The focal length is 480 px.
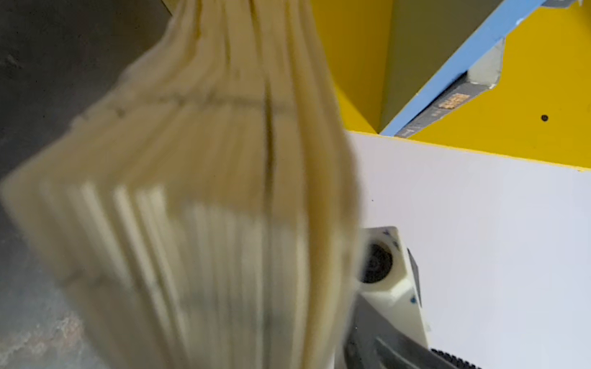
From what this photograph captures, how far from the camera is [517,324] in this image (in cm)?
79.8

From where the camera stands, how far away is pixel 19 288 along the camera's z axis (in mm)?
136

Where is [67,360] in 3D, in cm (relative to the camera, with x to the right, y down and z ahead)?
(-8.2, 5.7, 17.7)

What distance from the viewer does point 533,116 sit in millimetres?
452

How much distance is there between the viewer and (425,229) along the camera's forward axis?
81.0cm

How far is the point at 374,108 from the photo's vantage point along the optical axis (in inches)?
17.67

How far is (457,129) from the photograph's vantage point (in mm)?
453

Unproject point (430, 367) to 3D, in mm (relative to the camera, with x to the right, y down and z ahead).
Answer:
(46, 59, 195)

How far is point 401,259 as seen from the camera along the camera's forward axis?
0.258 m

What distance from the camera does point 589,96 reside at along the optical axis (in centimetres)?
45.1

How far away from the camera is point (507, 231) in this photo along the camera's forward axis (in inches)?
31.98

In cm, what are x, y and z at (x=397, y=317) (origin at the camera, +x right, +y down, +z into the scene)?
(4.7, 5.7, 25.7)
